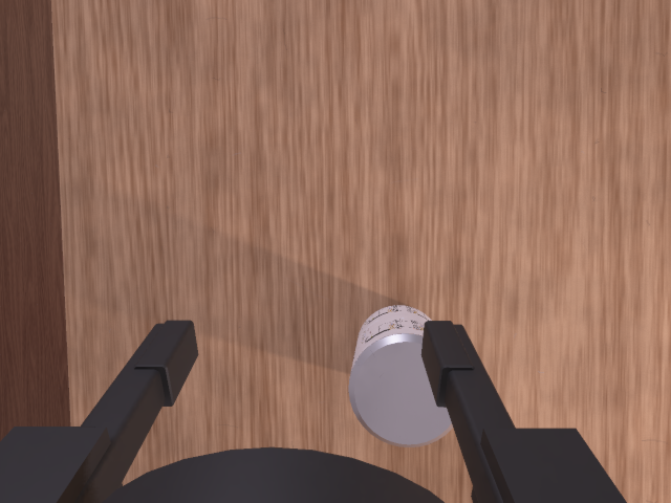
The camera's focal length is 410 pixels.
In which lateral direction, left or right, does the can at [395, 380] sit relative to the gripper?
To reach the can at [395, 380], the hand has to go right.
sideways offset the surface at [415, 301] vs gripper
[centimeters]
The left/right gap between the gripper fingers and the surface at [415, 301] measures 8.0 cm right.
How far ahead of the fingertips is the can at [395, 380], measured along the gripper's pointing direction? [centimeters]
The can at [395, 380] lies ahead of the gripper tips, along the gripper axis, by 7.8 cm.
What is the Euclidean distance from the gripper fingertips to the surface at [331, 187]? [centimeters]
From the end effector fingertips to the surface at [331, 187] it is 23.2 cm.
